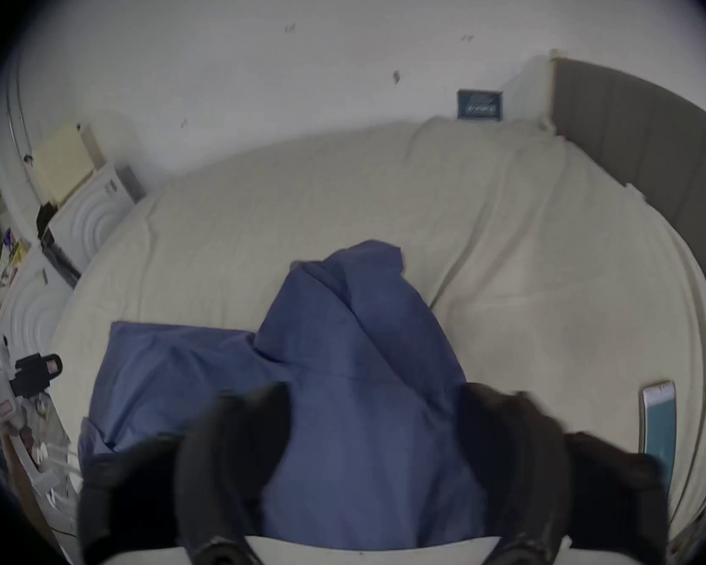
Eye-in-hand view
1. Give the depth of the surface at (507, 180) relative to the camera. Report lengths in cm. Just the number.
34.7
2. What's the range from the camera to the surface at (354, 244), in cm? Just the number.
33.0
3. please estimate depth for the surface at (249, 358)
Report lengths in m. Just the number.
0.229
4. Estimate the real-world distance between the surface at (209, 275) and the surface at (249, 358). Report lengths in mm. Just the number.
210
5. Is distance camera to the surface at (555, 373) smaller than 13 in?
Yes
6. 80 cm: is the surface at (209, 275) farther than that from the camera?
No
